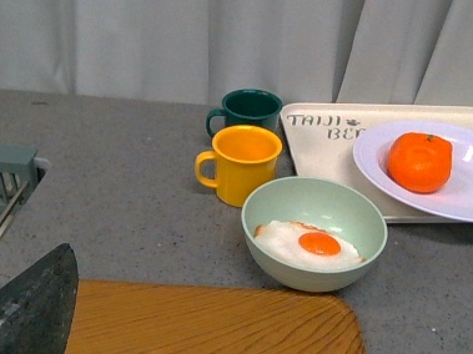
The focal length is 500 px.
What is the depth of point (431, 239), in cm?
53.5
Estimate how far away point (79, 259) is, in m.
0.478
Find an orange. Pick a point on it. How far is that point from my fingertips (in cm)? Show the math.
Where the fingertips would meet: pixel (285, 262), depth ≈ 10.2 cm
Orange: pixel (419, 157), depth ≈ 56.7 cm
Forward = object depth - fingertip depth = 56.7 - 10.2 = 46.5 cm
Right of the fingertips ≈ 20.1 cm
Down from the fingertips ≈ -3.5 cm
Total distance = sqrt(forward^2 + right^2 + down^2) = sqrt(46.5^2 + 20.1^2 + (-3.5)^2) = 50.8 cm
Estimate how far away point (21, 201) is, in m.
0.619
